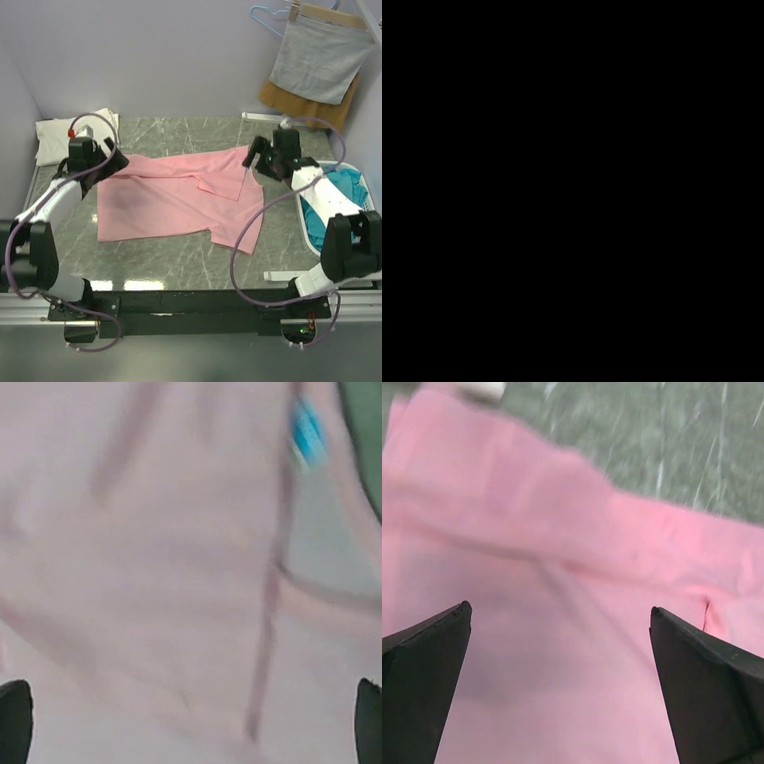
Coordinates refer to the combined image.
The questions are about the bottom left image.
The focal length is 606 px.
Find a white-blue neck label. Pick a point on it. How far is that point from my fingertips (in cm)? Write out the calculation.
Where the fingertips would meet: pixel (189, 698), depth ≈ 14.9 cm
White-blue neck label: pixel (304, 431), depth ≈ 26.2 cm
Forward = object depth − fingertip depth = 26.2 − 14.9 = 11.3 cm
Right of the fingertips ≈ 4.6 cm
Down from the fingertips ≈ -10.1 cm
Distance = √(forward² + right² + down²) = √(11.3² + 4.6² + (-10.1)²) = 15.8 cm
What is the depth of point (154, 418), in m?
0.290
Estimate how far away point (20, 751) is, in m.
0.141
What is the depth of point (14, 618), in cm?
34.0
